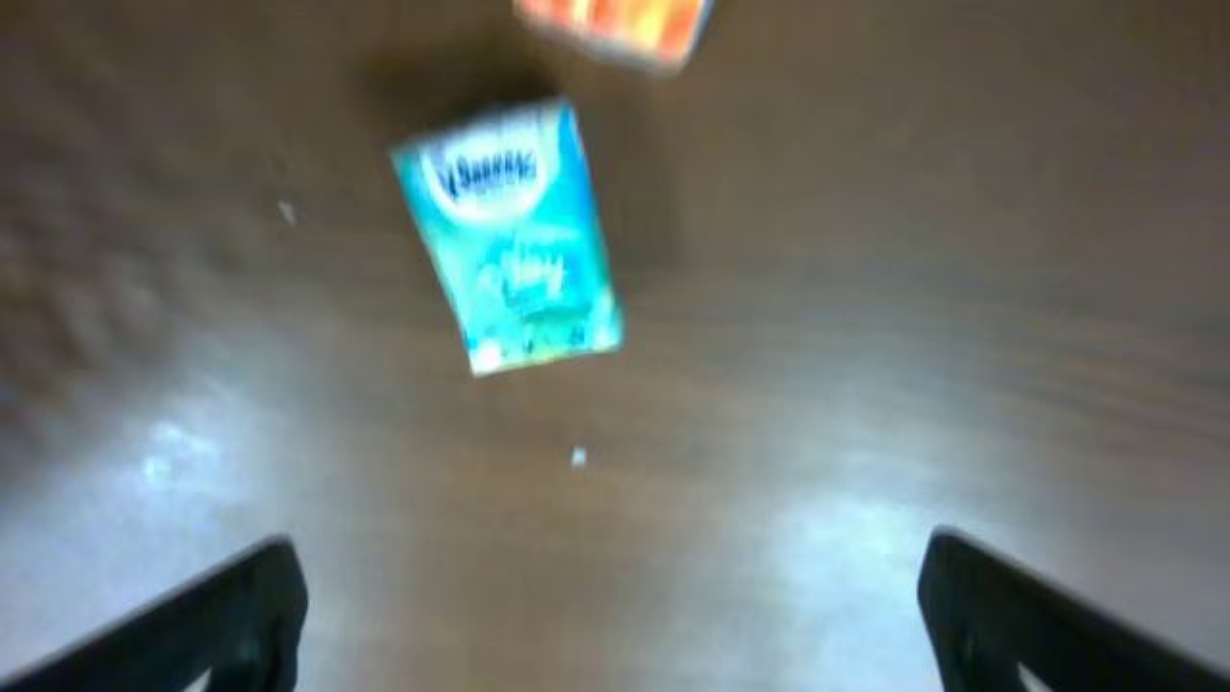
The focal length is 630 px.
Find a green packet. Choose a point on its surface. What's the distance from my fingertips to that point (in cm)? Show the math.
Where the fingertips would meet: at (609, 568), depth ≈ 9.5 cm
Green packet: at (492, 175), depth ≈ 18.8 cm
Ahead = object depth - fingertip depth = 18.8 - 9.5 = 9.3 cm
Right of the fingertips ≈ -3.6 cm
Down from the fingertips ≈ -8.6 cm
Distance = √(ahead² + right² + down²) = √(9.3² + (-3.6)² + (-8.6)²) = 13.2 cm
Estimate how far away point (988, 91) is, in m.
0.205
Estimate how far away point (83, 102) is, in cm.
20.8
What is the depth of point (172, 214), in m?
0.225
